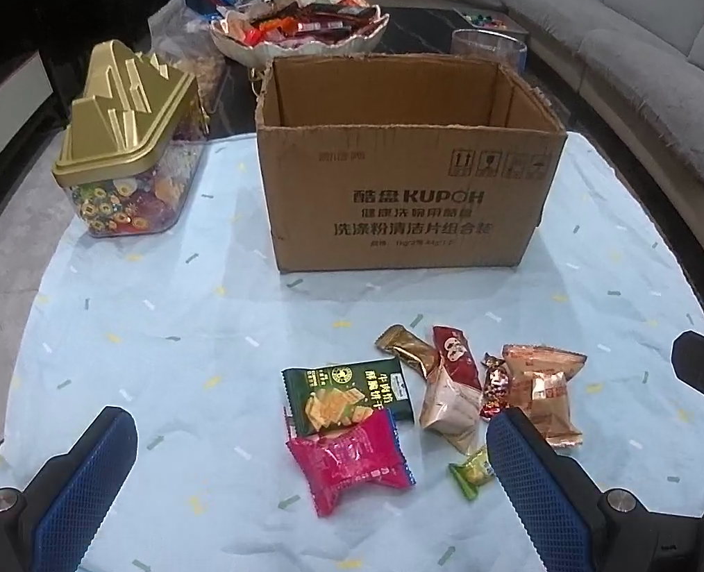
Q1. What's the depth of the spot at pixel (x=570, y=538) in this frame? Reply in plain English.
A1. From where the picture was taken, the spot at pixel (x=570, y=538) is about 0.066 metres away.

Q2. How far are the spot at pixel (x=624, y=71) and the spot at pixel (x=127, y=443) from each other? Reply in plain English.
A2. The direct distance between the spot at pixel (x=624, y=71) and the spot at pixel (x=127, y=443) works out to 1.360 metres.

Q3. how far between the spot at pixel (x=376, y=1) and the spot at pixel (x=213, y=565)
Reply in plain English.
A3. A string stretched from the spot at pixel (x=376, y=1) to the spot at pixel (x=213, y=565) would measure 2.101 metres.

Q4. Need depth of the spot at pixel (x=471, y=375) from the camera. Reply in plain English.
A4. The range from the camera to the spot at pixel (x=471, y=375) is 0.302 metres.

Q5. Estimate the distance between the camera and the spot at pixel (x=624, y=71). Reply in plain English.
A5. The camera depth at the spot at pixel (x=624, y=71) is 0.930 metres.

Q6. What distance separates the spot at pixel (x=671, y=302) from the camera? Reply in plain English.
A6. Measured from the camera, the spot at pixel (x=671, y=302) is 0.369 metres away.

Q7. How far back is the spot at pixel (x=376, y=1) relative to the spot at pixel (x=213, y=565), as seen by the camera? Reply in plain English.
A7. The depth of the spot at pixel (x=376, y=1) exceeds that of the spot at pixel (x=213, y=565) by 1.445 metres.

